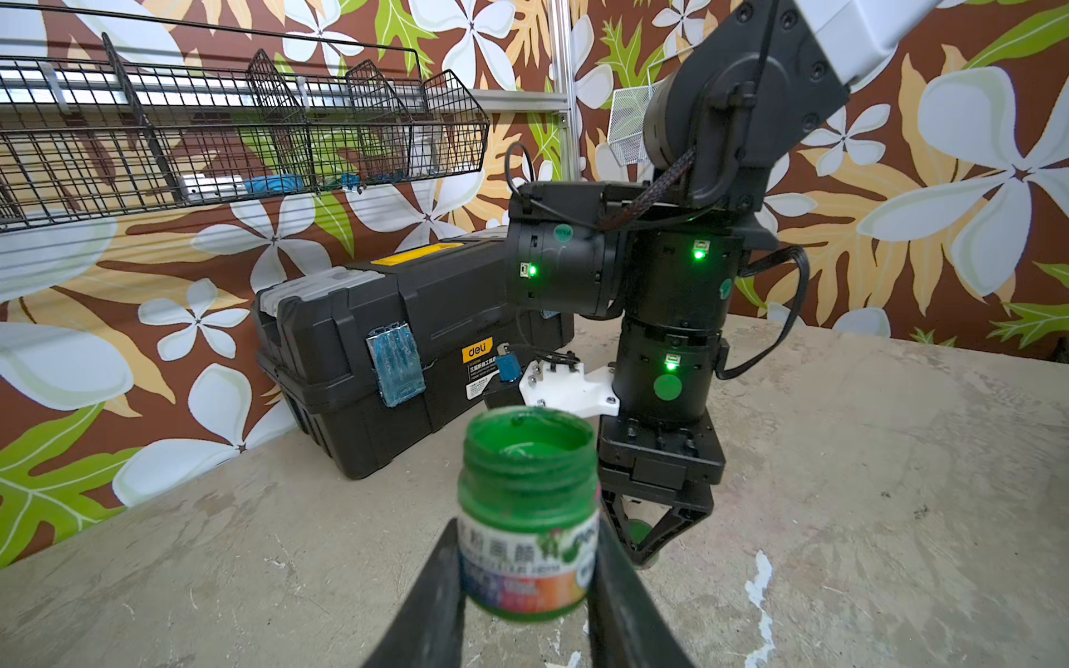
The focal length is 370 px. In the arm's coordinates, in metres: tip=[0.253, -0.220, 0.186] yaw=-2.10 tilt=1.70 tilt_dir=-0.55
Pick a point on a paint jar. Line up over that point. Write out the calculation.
Paint jar: at (528, 520)
Going straight down, the gripper lands at: (531, 540)
Error right in the picture ≈ 0.003 m
Error up in the picture ≈ -0.019 m (measured parallel to the ground, though from here the point appears above the landing spot)
Picture right, in the arm's axes = (cos(yaw), sin(yaw)) = (cos(-2.10), sin(-2.10)) = (-0.505, -0.863)
Picture up, in the arm's axes = (-sin(yaw), cos(yaw)) = (0.863, -0.505)
Move = error right × picture right + error up × picture up = 0.003 × (-0.505, -0.863) + (-0.019) × (0.863, -0.505) = (-0.018, 0.007) m
Goal = tip + move = (0.253, -0.220) + (-0.018, 0.007) = (0.235, -0.213) m
Distance to move = √((-0.018)² + 0.007²) = 0.019 m
Lined up before the move (within 0.02 m)? 0.019 < 0.02, so yes
